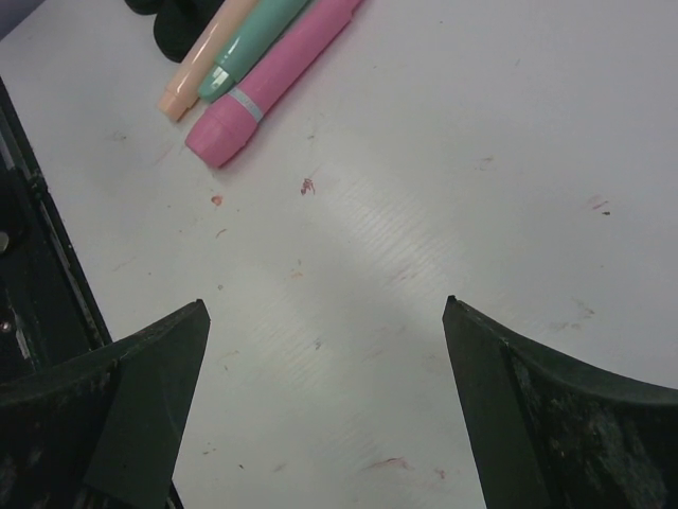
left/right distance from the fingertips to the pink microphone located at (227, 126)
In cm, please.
9.4 centimeters left.
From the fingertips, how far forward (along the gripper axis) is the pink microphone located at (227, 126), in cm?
24.6 centimeters.
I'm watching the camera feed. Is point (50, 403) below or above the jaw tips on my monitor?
Below.
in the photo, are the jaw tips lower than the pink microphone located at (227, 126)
Yes.
